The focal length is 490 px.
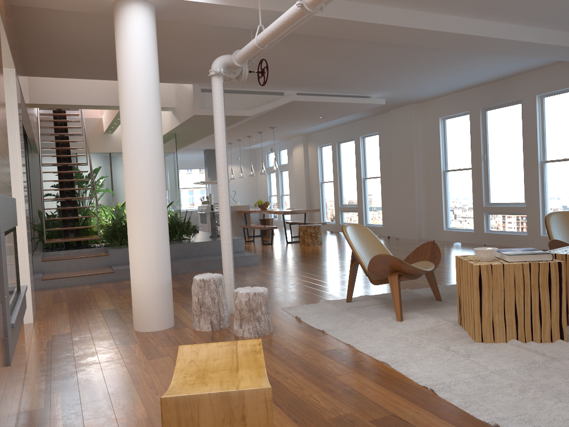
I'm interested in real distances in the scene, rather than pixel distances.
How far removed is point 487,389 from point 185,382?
1572 millimetres

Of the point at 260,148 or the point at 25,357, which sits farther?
the point at 260,148

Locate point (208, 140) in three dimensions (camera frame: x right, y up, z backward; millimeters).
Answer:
(-1945, 1860, -12639)

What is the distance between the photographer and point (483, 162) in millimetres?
8452

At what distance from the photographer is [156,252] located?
3.93 metres

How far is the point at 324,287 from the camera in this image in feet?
17.7

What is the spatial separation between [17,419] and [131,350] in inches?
41.9

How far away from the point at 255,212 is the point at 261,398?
33.3ft

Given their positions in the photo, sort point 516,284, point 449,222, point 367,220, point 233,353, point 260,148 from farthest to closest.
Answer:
point 260,148 → point 367,220 → point 449,222 → point 516,284 → point 233,353

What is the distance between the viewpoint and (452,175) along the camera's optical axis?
362 inches

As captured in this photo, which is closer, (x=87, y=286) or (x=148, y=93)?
(x=148, y=93)

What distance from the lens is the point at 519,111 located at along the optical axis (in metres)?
7.80

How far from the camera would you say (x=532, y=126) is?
752 cm

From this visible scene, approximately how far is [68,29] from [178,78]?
2.19 meters

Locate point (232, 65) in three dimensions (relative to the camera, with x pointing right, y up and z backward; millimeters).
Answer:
(-463, 1319, -4388)

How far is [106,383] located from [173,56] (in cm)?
404

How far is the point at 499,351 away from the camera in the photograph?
3.03 m

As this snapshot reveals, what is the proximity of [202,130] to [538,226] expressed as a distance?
18.9 feet

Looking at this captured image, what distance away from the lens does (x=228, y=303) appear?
14.4 ft

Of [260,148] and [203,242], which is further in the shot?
[260,148]

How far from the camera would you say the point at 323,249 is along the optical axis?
8987 millimetres

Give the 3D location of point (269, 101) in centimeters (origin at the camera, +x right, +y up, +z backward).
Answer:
(-24, 177, -781)

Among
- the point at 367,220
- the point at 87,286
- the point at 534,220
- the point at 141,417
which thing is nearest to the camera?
the point at 141,417
